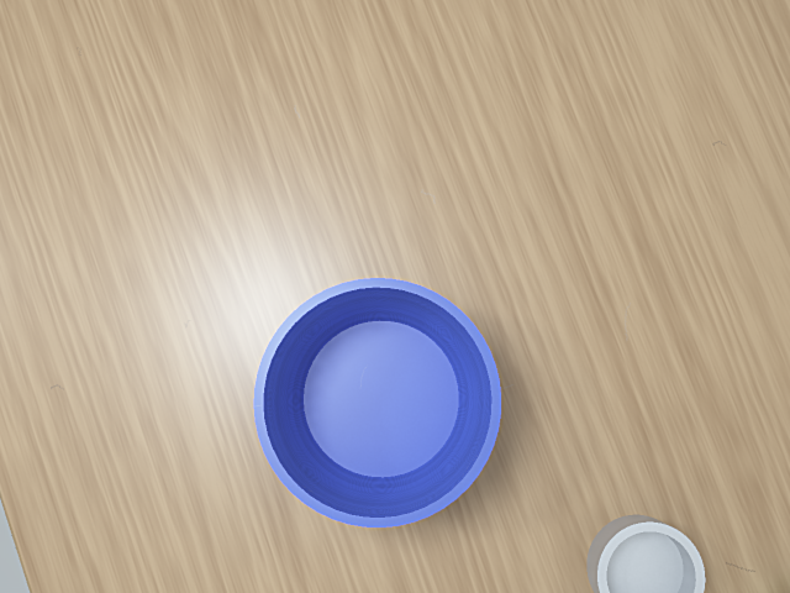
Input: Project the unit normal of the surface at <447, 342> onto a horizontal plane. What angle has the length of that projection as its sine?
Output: approximately 75°
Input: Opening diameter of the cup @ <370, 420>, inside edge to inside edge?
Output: approximately 7.9 cm
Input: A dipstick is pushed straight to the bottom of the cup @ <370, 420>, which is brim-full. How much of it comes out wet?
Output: approximately 5.5 cm
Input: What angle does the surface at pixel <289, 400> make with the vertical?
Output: approximately 13°
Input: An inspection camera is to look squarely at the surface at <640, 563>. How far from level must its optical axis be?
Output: approximately 90°
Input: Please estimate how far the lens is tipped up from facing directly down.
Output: approximately 6°
